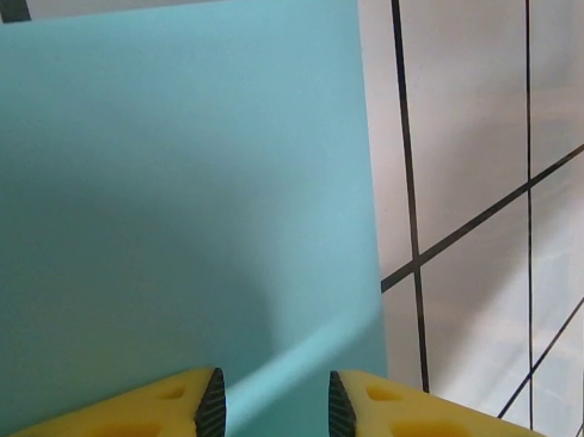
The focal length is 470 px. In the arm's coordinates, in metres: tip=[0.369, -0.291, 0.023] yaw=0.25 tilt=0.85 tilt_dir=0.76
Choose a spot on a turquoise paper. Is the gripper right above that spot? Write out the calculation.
Turquoise paper: pixel (133, 195)
Where the gripper would land: (236, 372)
Error right in the picture ≈ -0.023 m
Error up in the picture ≈ 0.039 m
Picture right, in the arm's axes = (cos(yaw), sin(yaw)) = (cos(0.25), sin(0.25)) = (0.969, 0.247)
Picture up, in the arm's axes = (-sin(yaw), cos(yaw)) = (-0.247, 0.969)
Move = error right * picture right + error up * picture up = -0.023 * (0.969, 0.247) + 0.039 * (-0.247, 0.969) = (-0.032, 0.032) m
Target = tip + move = (0.369, -0.291) + (-0.032, 0.032) = (0.337, -0.259) m
Length of the move = sqrt((-0.032)^2 + 0.032^2) = 0.045 m
Lined up (within 0.02 m)? 0.045 >= 0.02, so no
